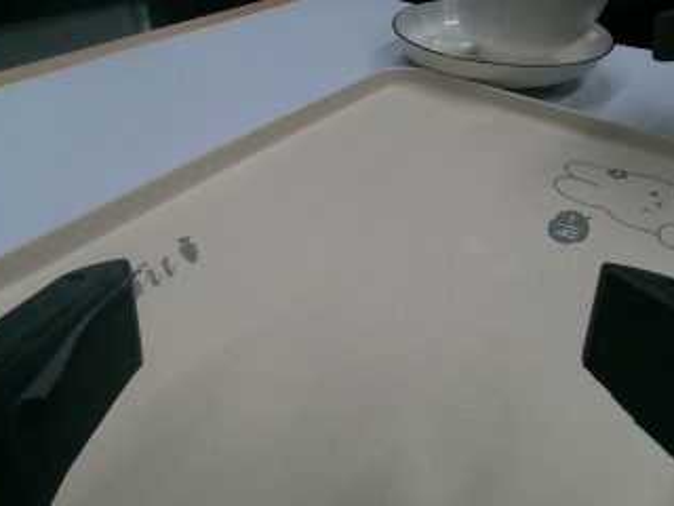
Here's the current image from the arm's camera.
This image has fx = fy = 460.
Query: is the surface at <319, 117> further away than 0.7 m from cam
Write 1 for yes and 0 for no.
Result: 0
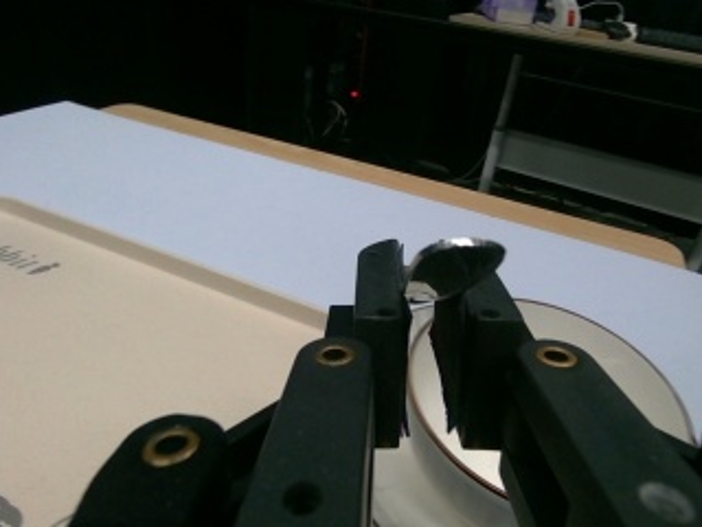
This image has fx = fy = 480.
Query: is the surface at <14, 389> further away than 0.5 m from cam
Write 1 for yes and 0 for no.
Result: 0
